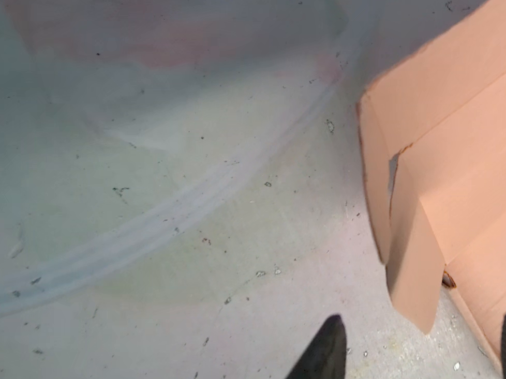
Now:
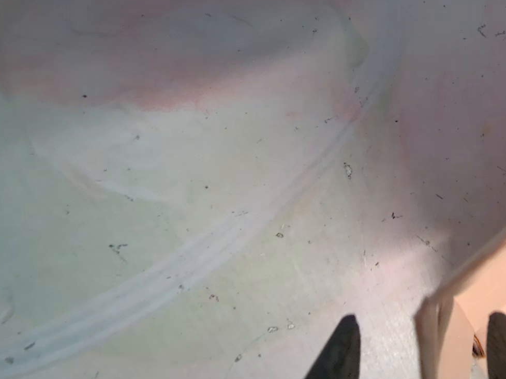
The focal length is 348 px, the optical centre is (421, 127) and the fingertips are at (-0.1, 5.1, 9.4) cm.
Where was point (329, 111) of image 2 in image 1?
[313, 73]
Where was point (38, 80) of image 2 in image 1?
[59, 40]
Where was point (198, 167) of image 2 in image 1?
[196, 119]
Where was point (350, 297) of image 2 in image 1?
[333, 245]
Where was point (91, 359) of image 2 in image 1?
[91, 296]
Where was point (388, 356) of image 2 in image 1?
[370, 305]
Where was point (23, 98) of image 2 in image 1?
[44, 55]
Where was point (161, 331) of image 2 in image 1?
[157, 271]
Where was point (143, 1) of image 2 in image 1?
out of view
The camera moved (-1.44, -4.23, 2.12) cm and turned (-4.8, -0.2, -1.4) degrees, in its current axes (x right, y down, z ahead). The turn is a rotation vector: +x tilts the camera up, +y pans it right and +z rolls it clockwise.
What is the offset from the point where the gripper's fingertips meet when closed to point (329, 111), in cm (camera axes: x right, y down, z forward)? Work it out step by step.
In image 1: (313, 73)
Lens distortion: small
Corrected for the turn = (313, 73) rotated by (4.8, 0.2, 1.4) degrees = (314, 40)
Shift in y = 40 - 111 = -71 px
Pixels from centre = 40 - 127 = -87 px
Depth = (focal length * move down - pixels from centre * move ahead) / shift = (348 * (-4.23) - (-87) * 2.12) / (-71) = (-1472.04 - (-184.44)) / (-71) = -1287.6 / (-71) = 18.1 cm
Right of the camera = (x - centre x) * depth / focal length = (329 - 421) * 18.1 / 348 = -4.8 cm
Down from the camera = (y - centre y) * depth / focal length = (111 - 127) * 18.1 / 348 = -0.8 cm
Offset = (right, down, depth) - fingertips = (-4.8, -0.8, 18.1) - (-0.1, 5.1, 9.4) = (-4.7, -5.9, 8.7) cm
If I closed now, would that point be between the fingertips? no
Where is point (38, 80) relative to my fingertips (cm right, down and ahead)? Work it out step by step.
In image 1: (59, 40)
Lens distortion: small
Corrected for the turn = (59, 40) rotated by (4.8, 0.2, 1.4) degrees = (55, 0)
Shift in y = 0 - 80 = -80 px
Pixels from centre = 0 - 127 = -127 px
Depth = (focal length * move down - pixels from centre * move ahead) / shift = (348 * (-4.23) - (-127) * 2.12) / (-80) = (-1472.04 - (-269.24)) / (-80) = -1202.8 / (-80) = 15.0 cm
Right of the camera = (x - centre x) * depth / focal length = (38 - 421) * 15.0 / 348 = -16.5 cm
Down from the camera = (y - centre y) * depth / focal length = (80 - 127) * 15.0 / 348 = -2.0 cm
Offset = (right, down, depth) - fingertips = (-16.5, -2.0, 15.0) - (-0.1, 5.1, 9.4) = (-16.4, -7.1, 5.6) cm
If I closed now, would that point be between the fingertips? no
